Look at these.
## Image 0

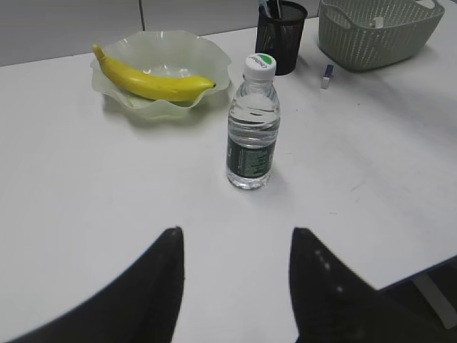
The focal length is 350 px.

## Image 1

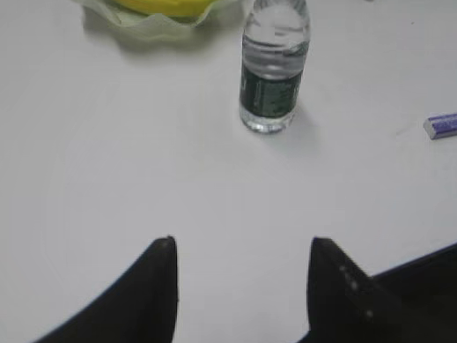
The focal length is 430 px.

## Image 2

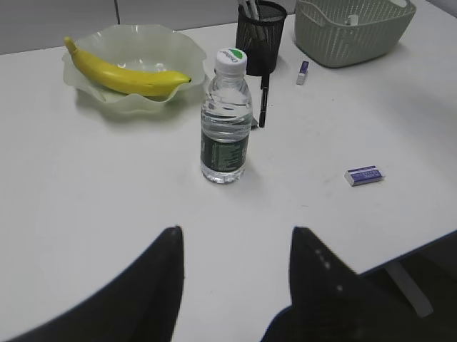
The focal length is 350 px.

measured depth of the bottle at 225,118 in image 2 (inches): 14.7
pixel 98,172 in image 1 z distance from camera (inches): 16.4
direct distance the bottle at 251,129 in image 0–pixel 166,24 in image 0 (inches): 16.1
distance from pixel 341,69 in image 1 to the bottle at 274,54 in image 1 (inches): 6.6
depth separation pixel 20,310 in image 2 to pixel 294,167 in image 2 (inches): 5.9
